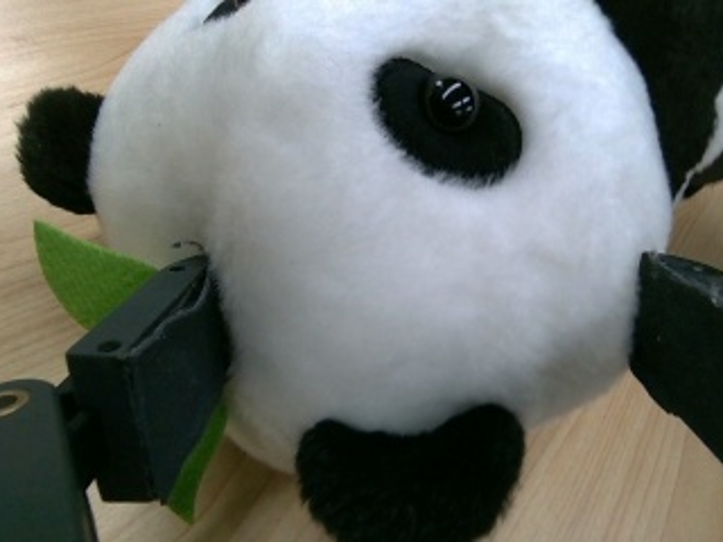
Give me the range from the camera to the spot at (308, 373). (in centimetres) 8.2 cm.
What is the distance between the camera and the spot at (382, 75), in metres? 0.077 m.
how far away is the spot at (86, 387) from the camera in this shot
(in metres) 0.063 m.
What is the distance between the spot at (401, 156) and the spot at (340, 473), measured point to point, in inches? 2.0 in.
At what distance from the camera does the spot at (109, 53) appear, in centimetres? 20.6 cm.
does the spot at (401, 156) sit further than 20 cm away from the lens No.
